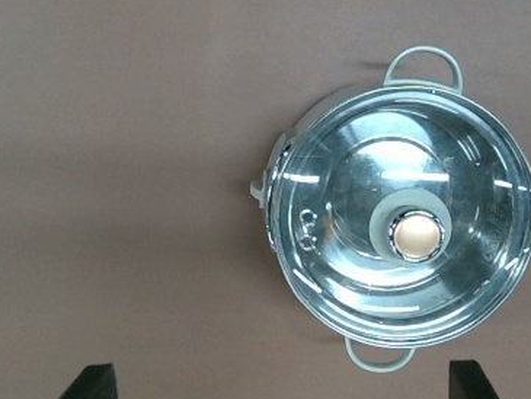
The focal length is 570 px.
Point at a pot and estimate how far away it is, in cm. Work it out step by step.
Location: (396, 194)
Edge pixels: (290, 285), (511, 138)
Apparent size = sqrt((511 - 290)^2 + (285 - 138)^2) = 265 px
Actual size ≈ 24.0 cm
Depth = focal length * actual size / apparent size = 570 * 24.0 / 265 = 51.6 cm
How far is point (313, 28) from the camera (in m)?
0.607
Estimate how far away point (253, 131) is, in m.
0.620
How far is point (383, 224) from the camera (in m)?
0.467
